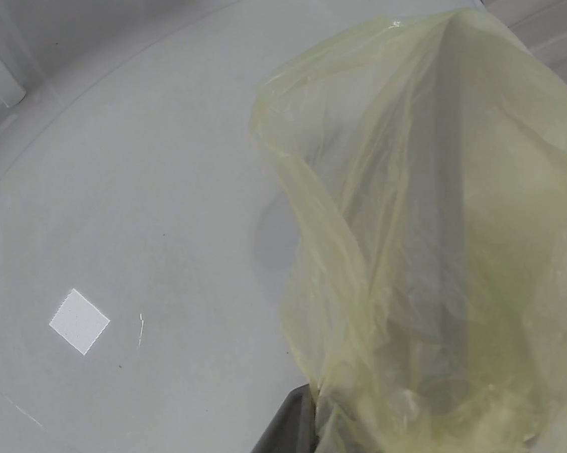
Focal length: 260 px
Input: If I'm looking through this camera, how far away is point column 96, row 252? No need to be exact. Answer in a sentence.
Output: Along the camera's viewing axis, point column 96, row 252 is 221 millimeters out.
Input: I want to know how far point column 207, row 264 is from the camera. No need to be exact. Answer in a sentence.
Output: The scene depth at point column 207, row 264 is 258 millimeters.
Input: what depth is point column 192, row 346 at
No need to be exact. Answer in a sentence.
Output: The distance between the lens and point column 192, row 346 is 242 millimeters.
Input: distance between point column 207, row 264 and point column 290, row 232? No need to be exact. Answer in a sentence.
Output: A straight line from point column 207, row 264 to point column 290, row 232 would be 97 millimeters long.
Input: How far apart are point column 198, row 248 and point column 192, row 346 in real space, point to point? No need to be exact. Answer in a sentence.
Output: The Euclidean distance from point column 198, row 248 to point column 192, row 346 measures 101 millimeters.
Input: Between point column 202, row 450 and point column 208, row 443, how far is it? No need to be exact. Answer in a sentence.
Output: Point column 208, row 443 and point column 202, row 450 sit about 12 millimeters from each other.
Input: I want to know how far point column 198, row 248 is from the camera. No need to be exact. Answer in a sentence.
Output: Relative to the camera, point column 198, row 248 sits at a depth of 257 millimeters.
